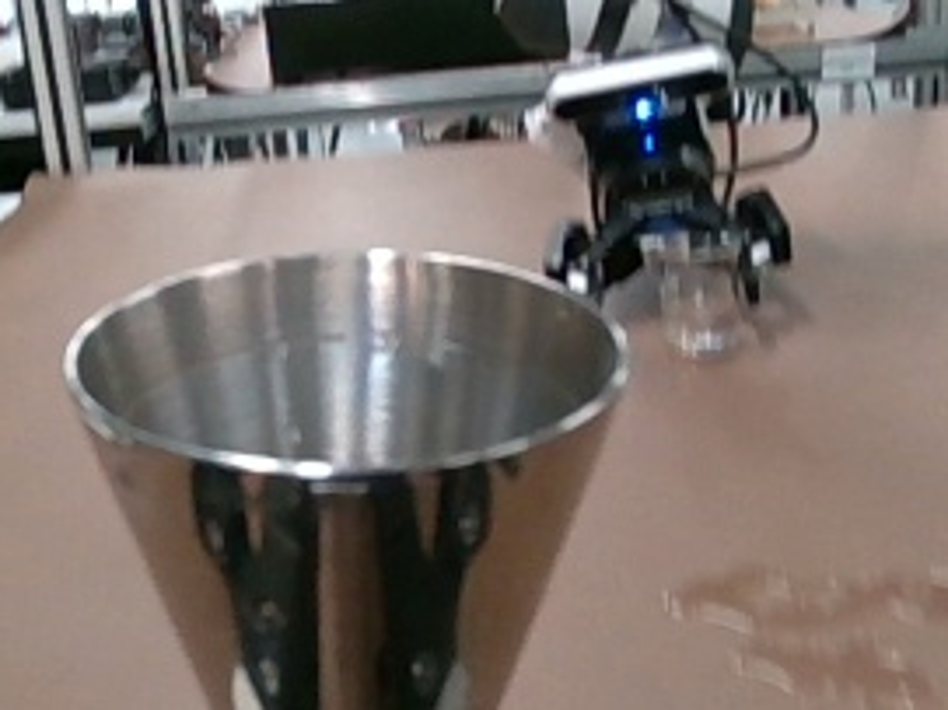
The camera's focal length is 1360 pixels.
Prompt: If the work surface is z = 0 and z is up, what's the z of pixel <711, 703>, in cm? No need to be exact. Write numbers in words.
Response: Zero centimetres.

